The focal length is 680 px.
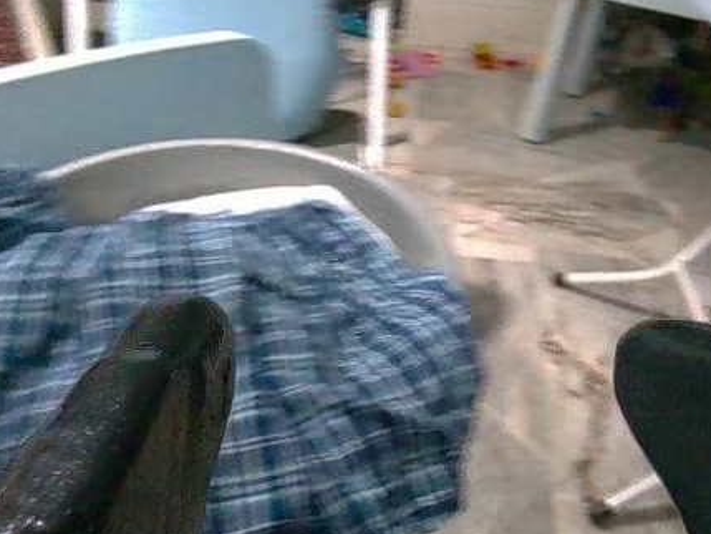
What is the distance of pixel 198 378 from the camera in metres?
0.08

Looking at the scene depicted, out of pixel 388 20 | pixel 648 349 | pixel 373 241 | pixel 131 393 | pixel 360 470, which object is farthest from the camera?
pixel 388 20

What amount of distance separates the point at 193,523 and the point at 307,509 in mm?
200

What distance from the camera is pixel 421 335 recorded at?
360mm

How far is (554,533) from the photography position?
35.63 inches

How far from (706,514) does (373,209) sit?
44.1cm

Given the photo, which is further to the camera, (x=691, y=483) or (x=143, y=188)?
(x=143, y=188)

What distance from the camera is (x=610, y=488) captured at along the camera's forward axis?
3.172ft

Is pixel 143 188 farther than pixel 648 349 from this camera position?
Yes

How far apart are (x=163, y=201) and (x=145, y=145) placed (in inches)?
2.47

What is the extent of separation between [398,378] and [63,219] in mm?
262

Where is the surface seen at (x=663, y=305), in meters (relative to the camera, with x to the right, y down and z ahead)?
(0.617, 0.078, 1.312)

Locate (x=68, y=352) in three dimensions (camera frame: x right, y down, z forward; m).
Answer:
(-0.129, 0.039, 0.314)

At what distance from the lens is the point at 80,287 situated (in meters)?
0.34

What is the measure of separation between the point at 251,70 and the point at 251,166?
117mm

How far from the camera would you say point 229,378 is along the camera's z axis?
106mm

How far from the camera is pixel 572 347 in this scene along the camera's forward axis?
1.21 m

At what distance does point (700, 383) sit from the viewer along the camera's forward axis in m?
0.08

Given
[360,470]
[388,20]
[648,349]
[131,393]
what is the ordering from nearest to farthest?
1. [131,393]
2. [648,349]
3. [360,470]
4. [388,20]

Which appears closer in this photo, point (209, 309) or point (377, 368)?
point (209, 309)

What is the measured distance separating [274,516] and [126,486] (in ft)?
0.74

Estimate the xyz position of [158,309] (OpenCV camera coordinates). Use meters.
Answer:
(-0.026, 0.006, 0.092)

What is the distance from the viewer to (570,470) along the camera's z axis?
0.99m
